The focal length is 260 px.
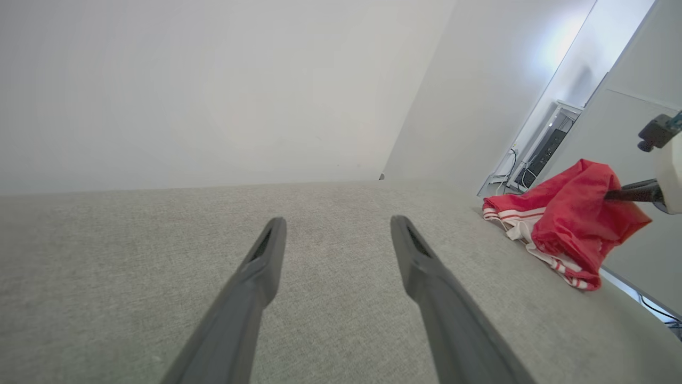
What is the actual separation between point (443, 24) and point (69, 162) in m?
0.689

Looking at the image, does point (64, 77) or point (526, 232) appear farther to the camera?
point (526, 232)

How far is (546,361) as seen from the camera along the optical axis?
20.2 cm

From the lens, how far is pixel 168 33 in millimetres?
297

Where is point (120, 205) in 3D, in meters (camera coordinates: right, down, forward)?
(-0.198, 0.021, 0.228)

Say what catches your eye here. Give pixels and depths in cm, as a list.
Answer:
- plain white wall [213,80]: 35.3 cm

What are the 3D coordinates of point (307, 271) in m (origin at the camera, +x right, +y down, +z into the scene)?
(-0.028, 0.072, 0.211)

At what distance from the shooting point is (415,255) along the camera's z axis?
8.2 centimetres

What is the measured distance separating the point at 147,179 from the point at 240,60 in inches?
8.40

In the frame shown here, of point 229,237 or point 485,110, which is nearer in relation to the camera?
point 229,237

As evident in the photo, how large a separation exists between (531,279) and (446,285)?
12.21 inches

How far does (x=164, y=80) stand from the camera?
31.9 cm

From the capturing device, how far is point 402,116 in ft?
2.109

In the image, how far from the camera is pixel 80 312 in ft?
0.455

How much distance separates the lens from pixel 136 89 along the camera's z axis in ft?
1.004

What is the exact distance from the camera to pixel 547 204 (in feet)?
1.350

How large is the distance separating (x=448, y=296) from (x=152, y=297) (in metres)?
0.176

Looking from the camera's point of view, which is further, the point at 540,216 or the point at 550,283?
the point at 540,216
